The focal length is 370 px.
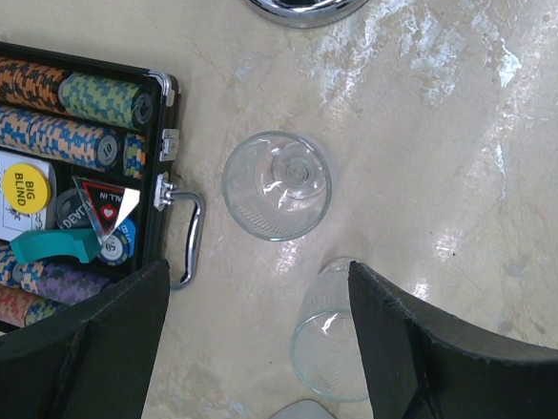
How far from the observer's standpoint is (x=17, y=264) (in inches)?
14.54

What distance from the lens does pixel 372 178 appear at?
321mm

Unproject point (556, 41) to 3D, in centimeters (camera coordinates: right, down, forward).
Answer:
(20.6, -12.5, 27.3)

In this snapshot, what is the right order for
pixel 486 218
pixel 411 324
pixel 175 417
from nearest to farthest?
pixel 411 324
pixel 486 218
pixel 175 417

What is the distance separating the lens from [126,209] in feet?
1.168

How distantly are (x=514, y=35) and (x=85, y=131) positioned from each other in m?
0.357

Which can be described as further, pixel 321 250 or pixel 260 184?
pixel 321 250

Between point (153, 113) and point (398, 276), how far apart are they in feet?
0.843

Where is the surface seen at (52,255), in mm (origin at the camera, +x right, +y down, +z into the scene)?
(-228, 46, 371)

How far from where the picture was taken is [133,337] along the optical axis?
0.108 metres

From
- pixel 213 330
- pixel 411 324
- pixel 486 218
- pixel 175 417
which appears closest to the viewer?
pixel 411 324

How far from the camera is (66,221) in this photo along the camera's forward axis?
0.367 metres

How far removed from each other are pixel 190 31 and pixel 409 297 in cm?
31.2

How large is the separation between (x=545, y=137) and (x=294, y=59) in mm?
209

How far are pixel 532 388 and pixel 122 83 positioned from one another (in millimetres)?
337

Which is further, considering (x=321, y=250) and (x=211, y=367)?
(x=211, y=367)

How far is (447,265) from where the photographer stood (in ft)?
1.058

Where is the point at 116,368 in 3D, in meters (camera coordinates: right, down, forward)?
(-0.043, 0.042, 0.097)

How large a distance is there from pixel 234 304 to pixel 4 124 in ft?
0.890

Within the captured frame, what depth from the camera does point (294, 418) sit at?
0.364 metres

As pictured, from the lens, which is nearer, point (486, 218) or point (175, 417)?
point (486, 218)

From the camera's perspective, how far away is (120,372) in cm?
9.9

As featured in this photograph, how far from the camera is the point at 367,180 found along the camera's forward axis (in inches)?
12.68
